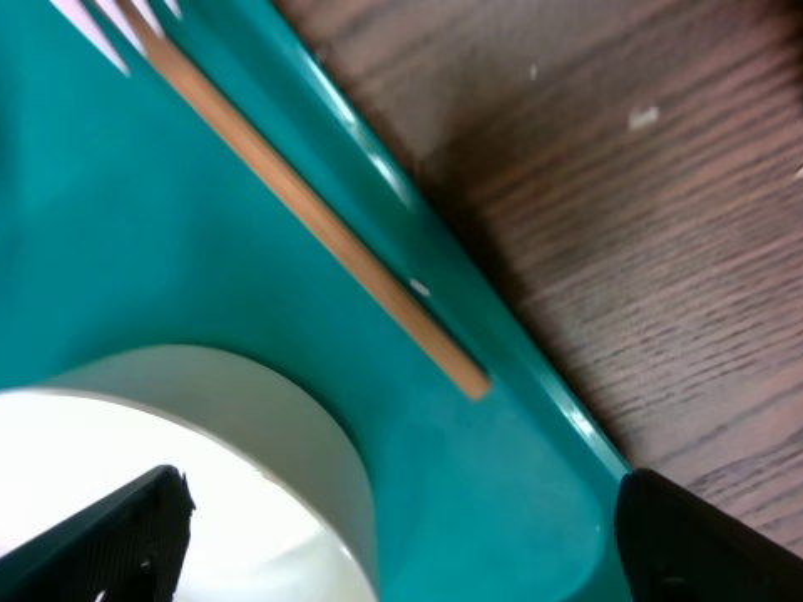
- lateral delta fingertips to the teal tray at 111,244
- 0.077 m left.
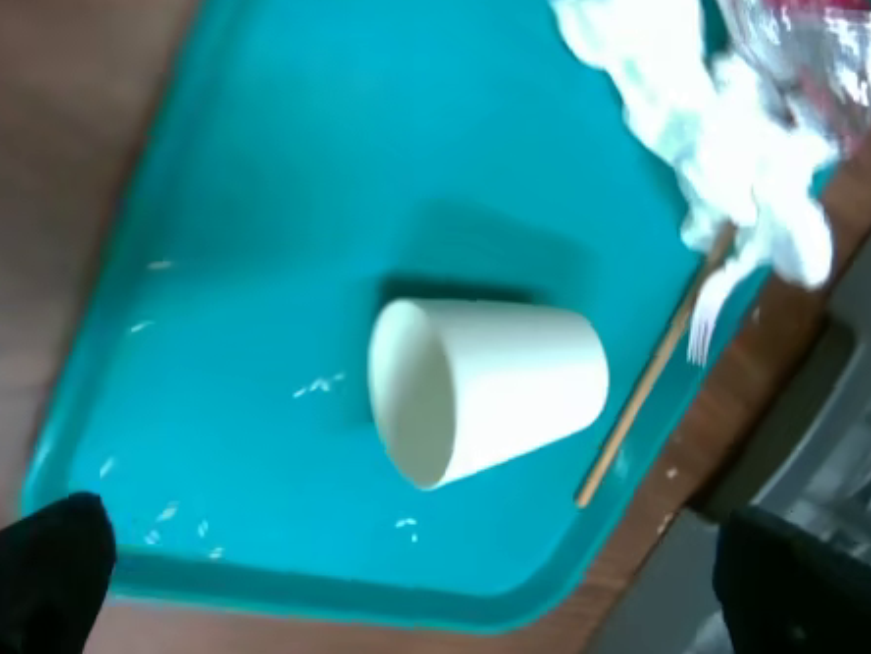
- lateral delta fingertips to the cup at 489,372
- 0.028 m right.
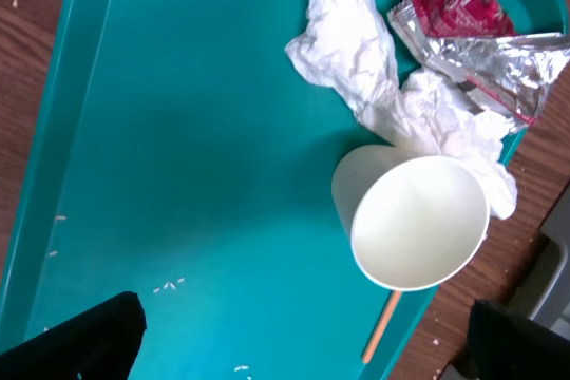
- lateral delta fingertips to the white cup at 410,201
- 0.069 m right.
